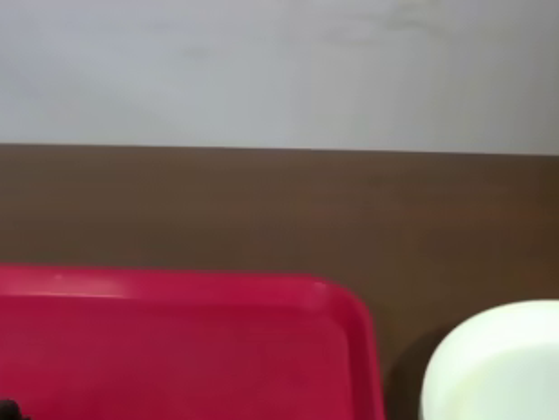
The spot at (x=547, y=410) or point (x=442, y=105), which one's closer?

spot at (x=547, y=410)

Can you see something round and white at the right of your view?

Yes, at the lower right.

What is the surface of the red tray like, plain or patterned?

It is plain and smooth, with no pattern.

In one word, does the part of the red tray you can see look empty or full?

Empty

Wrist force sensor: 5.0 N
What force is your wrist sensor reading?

My wrist force sensor is reading 5.0 N.

